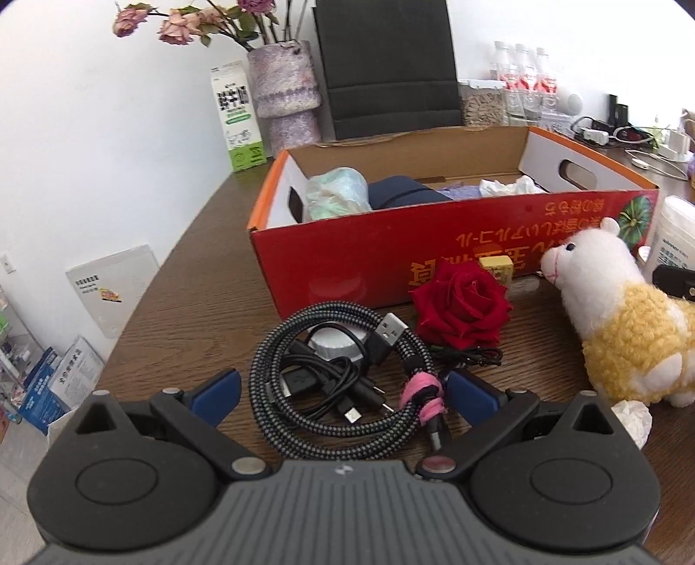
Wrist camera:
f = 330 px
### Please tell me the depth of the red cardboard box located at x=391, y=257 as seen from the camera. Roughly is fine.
7 inches

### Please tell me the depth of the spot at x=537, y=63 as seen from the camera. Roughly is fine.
21 inches

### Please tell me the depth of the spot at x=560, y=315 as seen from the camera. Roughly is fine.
7 inches

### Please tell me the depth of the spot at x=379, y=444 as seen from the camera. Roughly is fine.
5 inches

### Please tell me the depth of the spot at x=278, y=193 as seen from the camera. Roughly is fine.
10 inches

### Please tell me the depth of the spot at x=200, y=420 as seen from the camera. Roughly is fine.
3 inches

